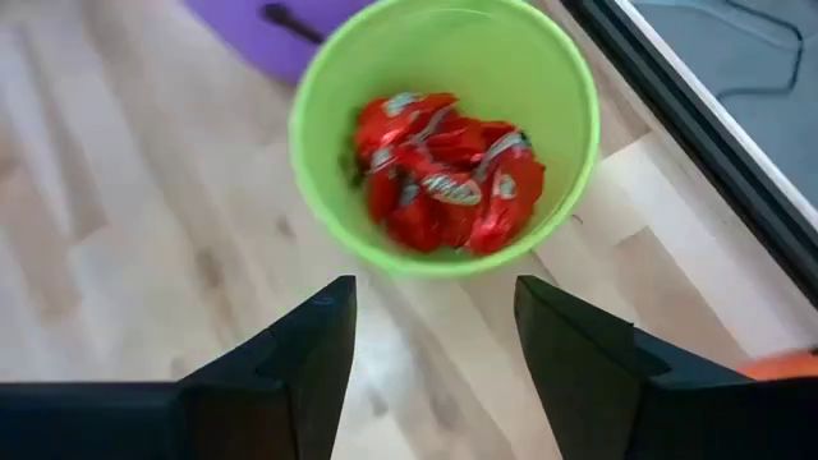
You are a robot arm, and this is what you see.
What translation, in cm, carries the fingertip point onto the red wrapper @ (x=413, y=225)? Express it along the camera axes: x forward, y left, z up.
[16.0, 0.6, 2.1]

